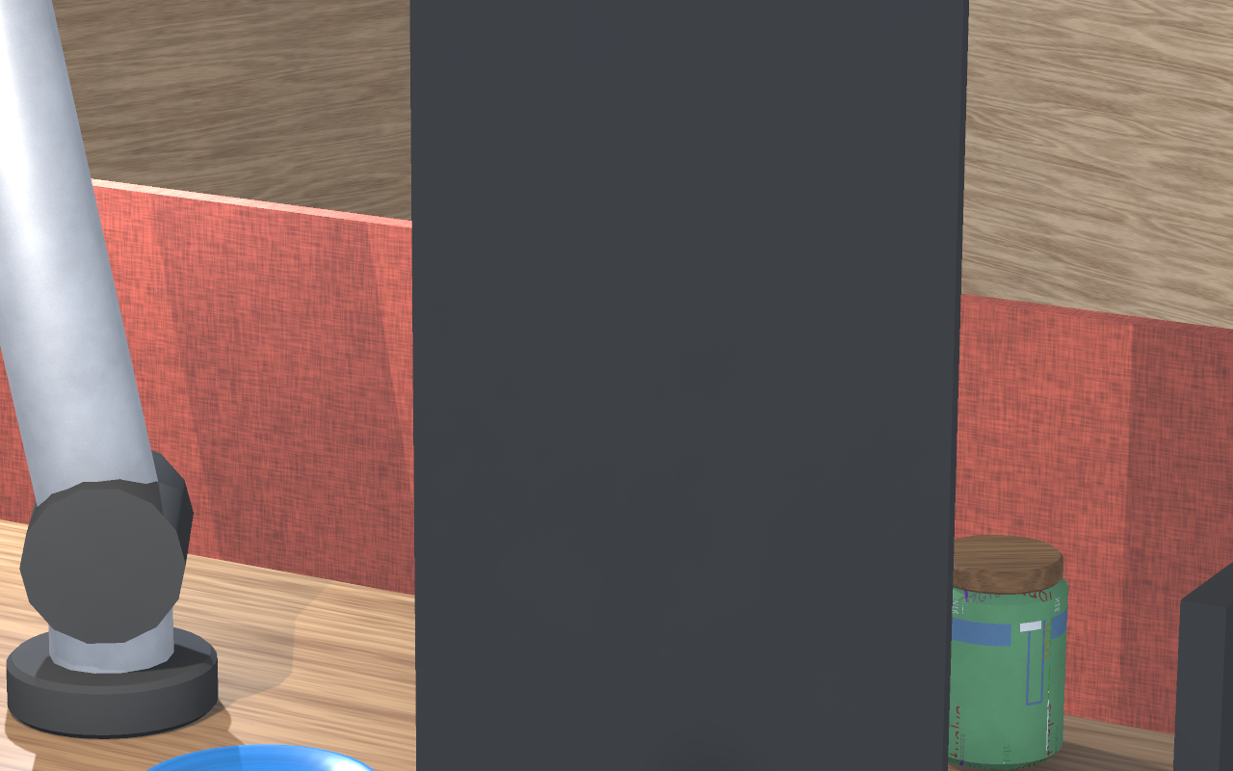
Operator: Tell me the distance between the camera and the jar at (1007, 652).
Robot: The depth is 2.46 metres.
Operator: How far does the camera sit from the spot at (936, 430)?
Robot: I'd say 2.10 metres.
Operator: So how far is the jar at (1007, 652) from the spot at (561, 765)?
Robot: Roughly 0.41 metres.
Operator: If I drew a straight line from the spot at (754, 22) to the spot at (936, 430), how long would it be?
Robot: Estimated: 0.23 metres.
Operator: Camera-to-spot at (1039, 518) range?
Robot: It's about 2.78 metres away.
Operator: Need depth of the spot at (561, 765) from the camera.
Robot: 2.15 metres or so.
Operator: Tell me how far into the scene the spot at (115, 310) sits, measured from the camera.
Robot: I'd say 2.51 metres.
